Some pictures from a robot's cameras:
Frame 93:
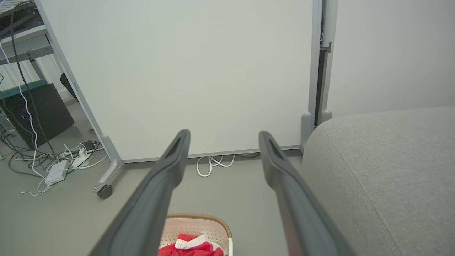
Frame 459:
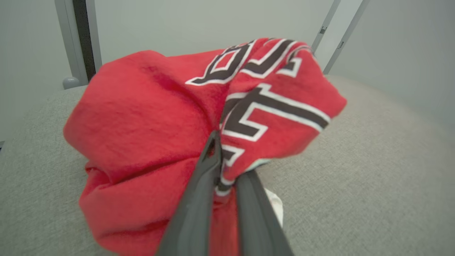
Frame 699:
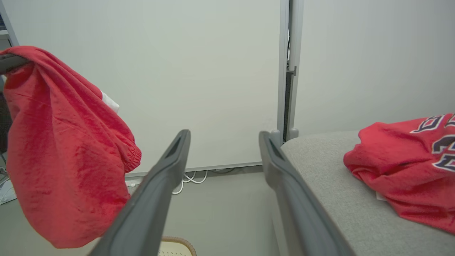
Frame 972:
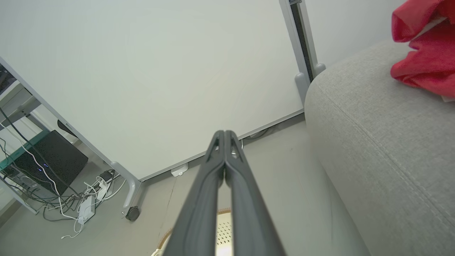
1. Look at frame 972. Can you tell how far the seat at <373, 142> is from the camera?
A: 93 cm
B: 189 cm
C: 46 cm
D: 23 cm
D
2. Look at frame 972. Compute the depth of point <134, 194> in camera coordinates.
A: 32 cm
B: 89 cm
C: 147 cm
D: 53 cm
B
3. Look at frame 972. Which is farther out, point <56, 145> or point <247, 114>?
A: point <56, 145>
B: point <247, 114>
A
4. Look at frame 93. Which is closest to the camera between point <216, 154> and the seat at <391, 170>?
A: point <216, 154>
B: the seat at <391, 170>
B
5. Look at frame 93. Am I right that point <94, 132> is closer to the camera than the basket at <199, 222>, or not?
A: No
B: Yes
A
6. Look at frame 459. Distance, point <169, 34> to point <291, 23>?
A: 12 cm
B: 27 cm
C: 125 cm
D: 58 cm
D
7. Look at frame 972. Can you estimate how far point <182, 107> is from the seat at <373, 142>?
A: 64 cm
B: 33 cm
A
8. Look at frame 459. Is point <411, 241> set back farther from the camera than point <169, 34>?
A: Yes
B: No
B
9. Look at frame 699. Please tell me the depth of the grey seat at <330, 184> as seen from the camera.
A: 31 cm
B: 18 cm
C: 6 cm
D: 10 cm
A
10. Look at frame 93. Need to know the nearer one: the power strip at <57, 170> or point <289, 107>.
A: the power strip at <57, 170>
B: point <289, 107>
B
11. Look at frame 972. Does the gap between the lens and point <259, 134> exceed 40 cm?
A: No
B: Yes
B
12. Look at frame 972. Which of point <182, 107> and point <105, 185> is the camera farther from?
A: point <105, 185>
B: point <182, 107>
A
